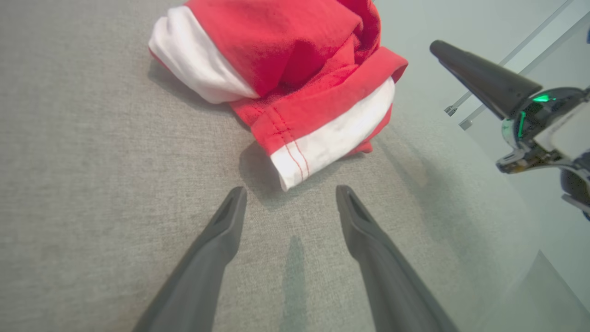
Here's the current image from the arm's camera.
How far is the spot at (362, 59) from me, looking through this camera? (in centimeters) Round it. 17
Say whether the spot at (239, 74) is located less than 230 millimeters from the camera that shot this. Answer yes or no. Yes
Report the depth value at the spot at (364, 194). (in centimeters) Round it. 19
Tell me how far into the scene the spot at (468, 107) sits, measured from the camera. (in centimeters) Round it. 119
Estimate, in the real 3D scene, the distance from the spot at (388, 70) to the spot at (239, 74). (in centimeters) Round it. 10
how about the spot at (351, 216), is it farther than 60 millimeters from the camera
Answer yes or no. Yes
